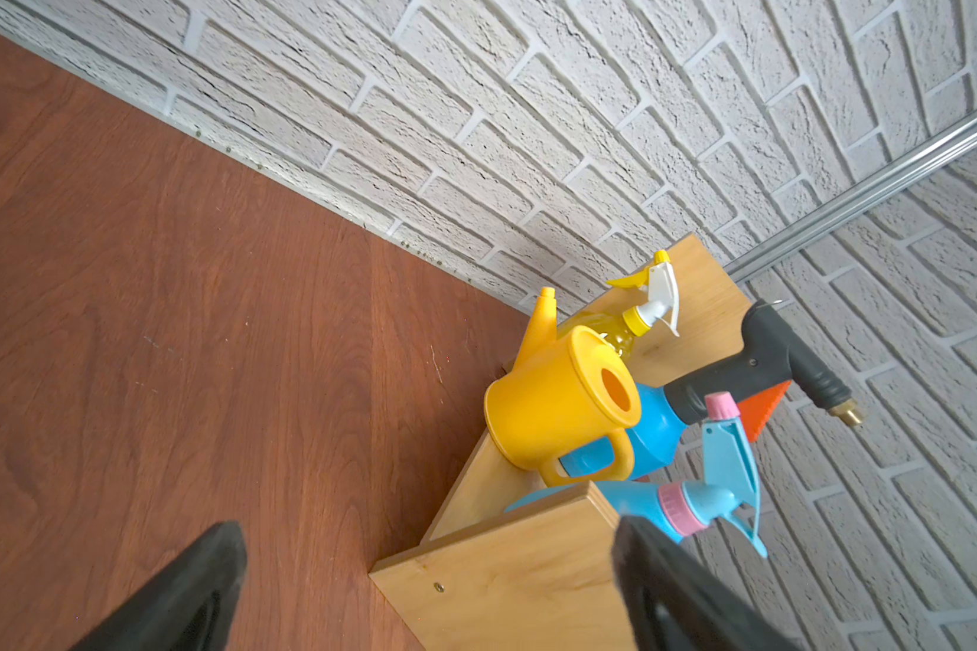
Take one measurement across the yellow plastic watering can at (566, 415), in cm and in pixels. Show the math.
True size ≈ 13.5 cm
Edge pixels: (536, 470), (606, 344)
Apparent size = √((606 - 536)² + (470 - 344)²) = 144 px
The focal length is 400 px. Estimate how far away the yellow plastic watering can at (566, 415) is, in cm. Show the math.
Distance from the camera = focal length · true size / apparent size = 400 · 13.5 / 144 = 37.5 cm
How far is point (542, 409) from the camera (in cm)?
36.7
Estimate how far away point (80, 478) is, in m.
0.254
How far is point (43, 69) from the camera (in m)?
0.393
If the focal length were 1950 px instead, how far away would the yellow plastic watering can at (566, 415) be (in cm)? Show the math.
Distance from the camera = focal length · true size / apparent size = 1950 · 13.5 / 144 = 182.8 cm
